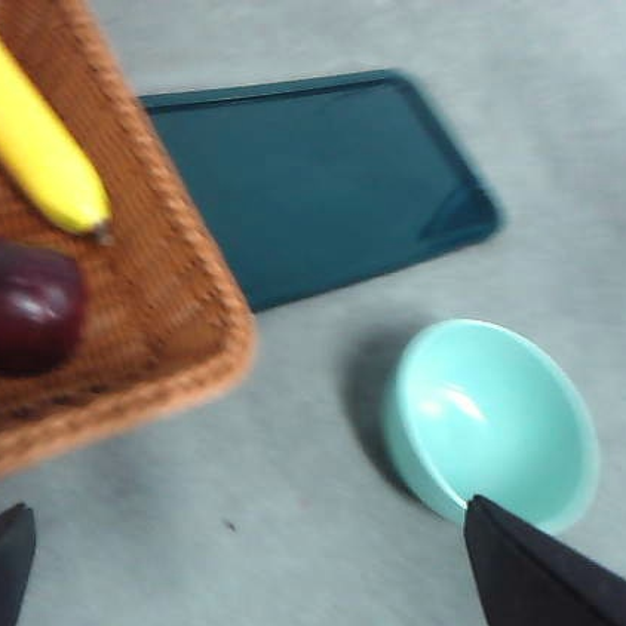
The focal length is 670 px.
the 3d offset from hand to the basket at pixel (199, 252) in hand frame
Reply in plain English. In the end effector's own frame, reaching the basket takes a move of 28 millimetres to the left, 3 millimetres up and 224 millimetres forward.
Shift the hand to face the dark tray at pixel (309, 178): how much over and up or down? Reply in plain English. To line the gripper up with the dark tray, it should move 38 millimetres to the right and 23 millimetres up.
how to center the jaws on the yellow banana? left or right, up or down, how much
Reply in plain English. The gripper is lined up with the yellow banana once it moves 125 millimetres to the left and 67 millimetres up.
Tell me the sideways offset of the plum relative to the end effector. Reply in plain English. Measured left/right from the fingertips, the plum sits 98 millimetres to the left.
please estimate depth for the yellow banana
Reply in plain English. In this image, the depth of the yellow banana is roughly 341 millimetres.
How far is the teal bowl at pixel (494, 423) laterally from where the fingertips are? Reply in plain English. The sideways correction needed to align the end effector with the teal bowl is 152 millimetres to the right.
Estimate how far from the lens the teal bowl is. Reply in plain English. The teal bowl sits 428 millimetres from the camera.
